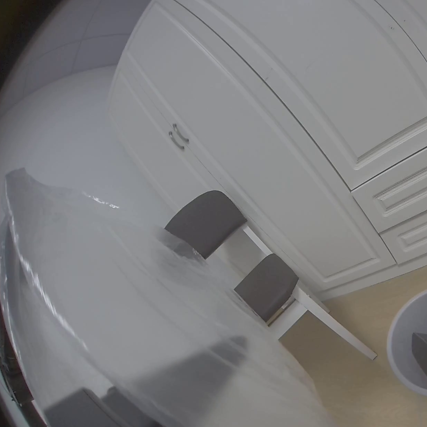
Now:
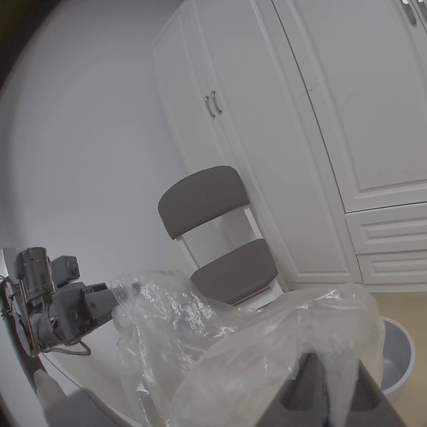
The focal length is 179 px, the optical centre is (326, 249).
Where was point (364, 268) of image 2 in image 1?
[393, 246]
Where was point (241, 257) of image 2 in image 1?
[254, 278]
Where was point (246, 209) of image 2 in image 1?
[246, 228]
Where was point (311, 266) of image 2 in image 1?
[334, 266]
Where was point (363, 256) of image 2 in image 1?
[387, 232]
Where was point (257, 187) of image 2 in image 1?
[249, 201]
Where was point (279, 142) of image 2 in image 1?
[254, 145]
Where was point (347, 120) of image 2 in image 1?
[315, 91]
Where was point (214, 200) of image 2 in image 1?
[209, 229]
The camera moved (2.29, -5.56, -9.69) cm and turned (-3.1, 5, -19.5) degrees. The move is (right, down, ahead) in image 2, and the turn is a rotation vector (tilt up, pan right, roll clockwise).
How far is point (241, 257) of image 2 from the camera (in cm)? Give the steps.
Match in image 1: (254, 278)
Lens distortion: too large to triangulate
Depth ≈ 63.4 cm
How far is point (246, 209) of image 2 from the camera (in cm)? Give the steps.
Match in image 1: (246, 228)
Lens distortion: too large to triangulate
Depth ≈ 73.0 cm
